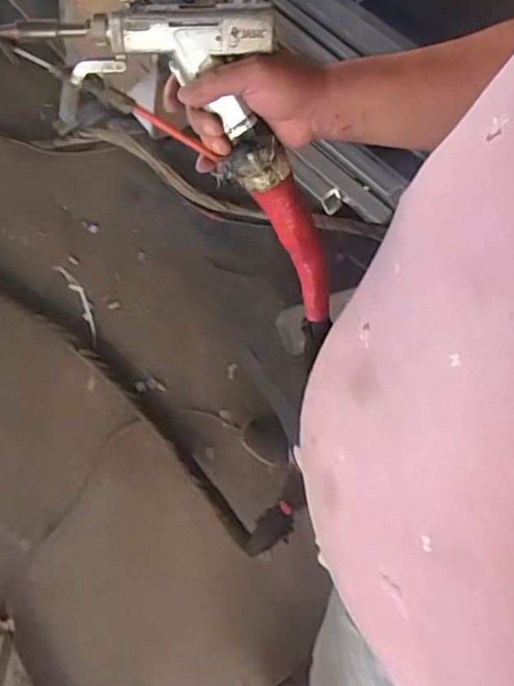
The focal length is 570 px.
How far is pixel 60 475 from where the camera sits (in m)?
1.400

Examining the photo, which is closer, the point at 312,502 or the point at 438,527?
the point at 438,527

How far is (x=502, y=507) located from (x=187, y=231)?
4.640ft

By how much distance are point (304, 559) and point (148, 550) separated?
33.8cm

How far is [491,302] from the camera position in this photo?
275 mm

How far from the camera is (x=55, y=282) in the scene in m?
1.512

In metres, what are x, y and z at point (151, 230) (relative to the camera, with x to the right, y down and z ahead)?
(-0.305, -0.327, 1.593)

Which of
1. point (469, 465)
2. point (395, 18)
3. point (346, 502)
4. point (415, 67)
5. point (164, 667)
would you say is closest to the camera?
point (469, 465)

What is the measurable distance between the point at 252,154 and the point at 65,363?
1113 millimetres

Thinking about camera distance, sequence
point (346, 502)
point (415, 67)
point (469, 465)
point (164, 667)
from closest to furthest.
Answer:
point (469, 465) < point (346, 502) < point (415, 67) < point (164, 667)

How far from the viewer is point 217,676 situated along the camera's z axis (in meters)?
1.291

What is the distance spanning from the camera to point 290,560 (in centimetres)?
136.1

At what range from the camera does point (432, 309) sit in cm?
31.8

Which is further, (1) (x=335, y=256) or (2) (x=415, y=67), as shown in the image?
(1) (x=335, y=256)

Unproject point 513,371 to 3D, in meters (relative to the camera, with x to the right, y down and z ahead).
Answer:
(0.108, 0.009, 0.262)

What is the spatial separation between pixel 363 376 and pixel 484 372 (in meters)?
0.115

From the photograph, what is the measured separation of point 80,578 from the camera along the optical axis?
4.391ft

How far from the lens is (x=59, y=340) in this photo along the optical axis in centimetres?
145.9

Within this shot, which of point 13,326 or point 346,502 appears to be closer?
point 346,502

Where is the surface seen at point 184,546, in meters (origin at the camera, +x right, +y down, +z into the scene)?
(-0.165, 0.425, 1.364)

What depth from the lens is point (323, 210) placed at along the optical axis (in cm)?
163.2

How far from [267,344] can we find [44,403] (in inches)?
22.97

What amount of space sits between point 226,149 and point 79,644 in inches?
45.92
